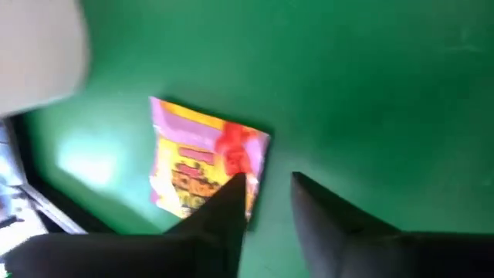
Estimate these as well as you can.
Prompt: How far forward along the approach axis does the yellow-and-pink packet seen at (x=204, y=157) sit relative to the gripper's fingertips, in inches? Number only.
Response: 1.6

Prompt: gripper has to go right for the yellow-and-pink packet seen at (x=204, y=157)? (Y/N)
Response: N.

